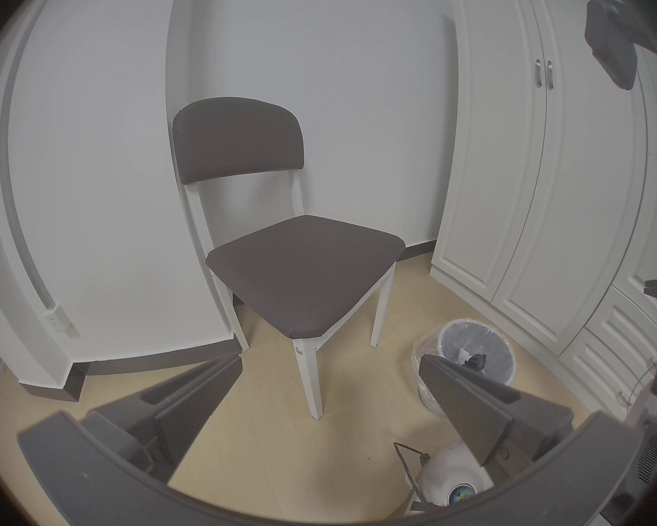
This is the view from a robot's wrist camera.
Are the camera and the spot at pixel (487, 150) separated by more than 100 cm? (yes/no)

no

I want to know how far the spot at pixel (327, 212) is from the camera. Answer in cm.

approx. 86.9 cm

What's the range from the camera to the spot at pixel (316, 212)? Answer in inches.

approx. 33.3 in

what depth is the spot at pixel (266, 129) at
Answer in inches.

approx. 17.9 in

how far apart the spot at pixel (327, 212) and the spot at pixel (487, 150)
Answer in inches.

approx. 29.5 in

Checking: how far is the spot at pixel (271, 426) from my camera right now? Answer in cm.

approx. 45.4 cm

